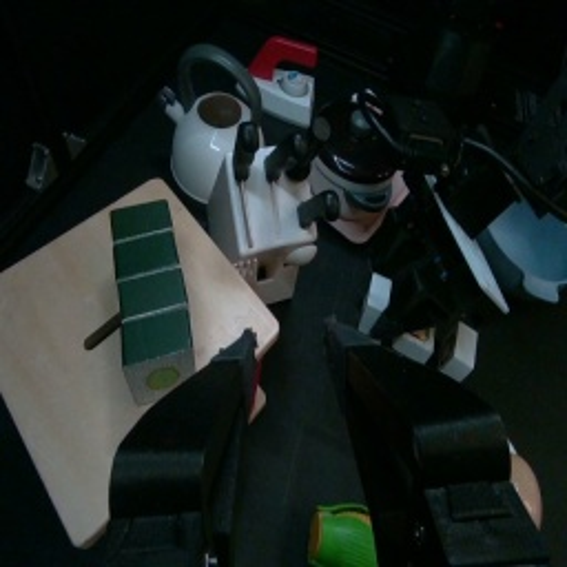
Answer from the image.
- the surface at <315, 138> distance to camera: 27.7cm
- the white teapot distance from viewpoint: 40.9cm
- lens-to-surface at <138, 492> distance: 6.2cm
